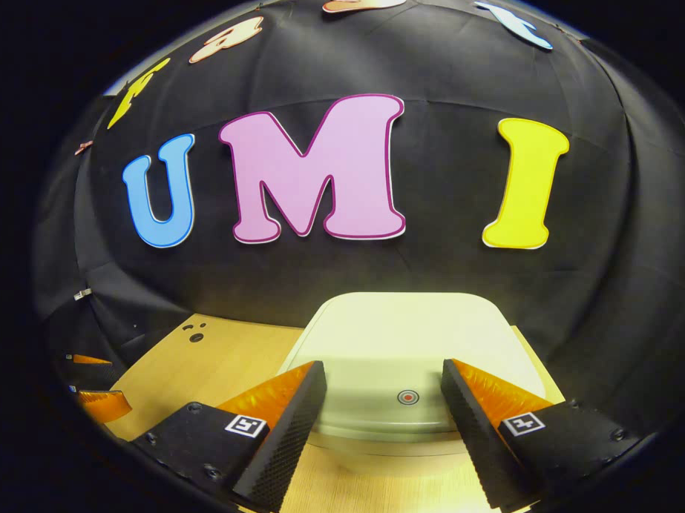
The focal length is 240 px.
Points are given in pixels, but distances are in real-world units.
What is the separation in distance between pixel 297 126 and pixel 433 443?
499 mm

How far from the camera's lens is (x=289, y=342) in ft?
2.057

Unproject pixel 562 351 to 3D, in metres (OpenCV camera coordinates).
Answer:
(0.668, 0.335, 0.437)

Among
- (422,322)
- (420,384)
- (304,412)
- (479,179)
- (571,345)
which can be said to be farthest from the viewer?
(571,345)

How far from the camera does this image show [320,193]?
1.367 feet

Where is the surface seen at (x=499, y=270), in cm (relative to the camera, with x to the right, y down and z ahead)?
(33.6, 3.1, 43.1)

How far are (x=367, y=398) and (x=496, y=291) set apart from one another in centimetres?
47.6

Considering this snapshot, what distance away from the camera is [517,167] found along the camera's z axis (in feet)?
1.023

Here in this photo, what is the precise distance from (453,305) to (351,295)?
4.95 inches

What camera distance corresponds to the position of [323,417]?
0.121 metres

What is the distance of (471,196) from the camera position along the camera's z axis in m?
0.367

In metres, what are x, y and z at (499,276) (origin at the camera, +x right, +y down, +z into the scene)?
(0.343, 0.049, 0.439)

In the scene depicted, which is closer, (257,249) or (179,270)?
(257,249)

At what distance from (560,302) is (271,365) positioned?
805 millimetres

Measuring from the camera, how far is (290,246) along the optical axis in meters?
0.491

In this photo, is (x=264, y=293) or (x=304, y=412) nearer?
(x=304, y=412)

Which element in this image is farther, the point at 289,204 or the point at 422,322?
the point at 289,204

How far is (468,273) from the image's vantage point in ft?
1.479

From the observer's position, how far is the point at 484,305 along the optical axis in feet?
0.760

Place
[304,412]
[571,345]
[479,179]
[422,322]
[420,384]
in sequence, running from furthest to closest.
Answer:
[571,345]
[479,179]
[422,322]
[420,384]
[304,412]

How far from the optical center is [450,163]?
0.348m

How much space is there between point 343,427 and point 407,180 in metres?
0.399

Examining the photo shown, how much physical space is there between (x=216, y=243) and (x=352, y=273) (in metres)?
0.340
